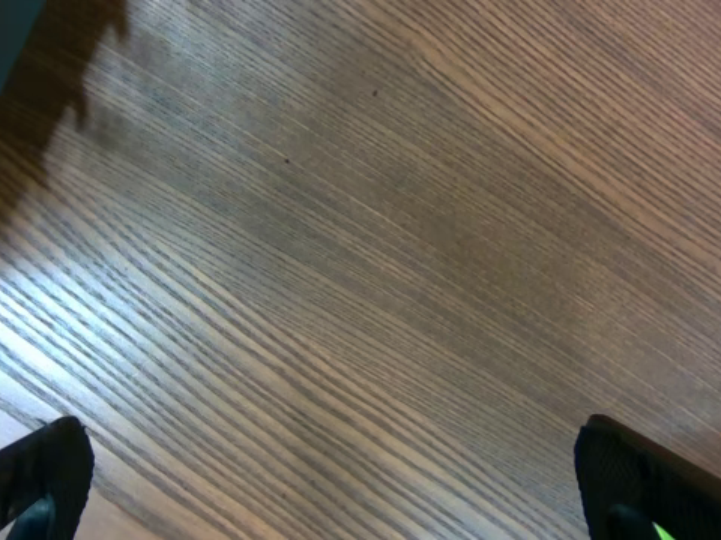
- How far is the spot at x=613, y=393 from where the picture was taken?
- 22.3 centimetres.
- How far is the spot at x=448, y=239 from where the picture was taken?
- 21.1 centimetres.
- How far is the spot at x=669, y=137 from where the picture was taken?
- 20.5 centimetres.
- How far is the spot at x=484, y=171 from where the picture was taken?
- 20.7 centimetres.
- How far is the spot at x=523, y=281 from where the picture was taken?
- 21.4 centimetres.
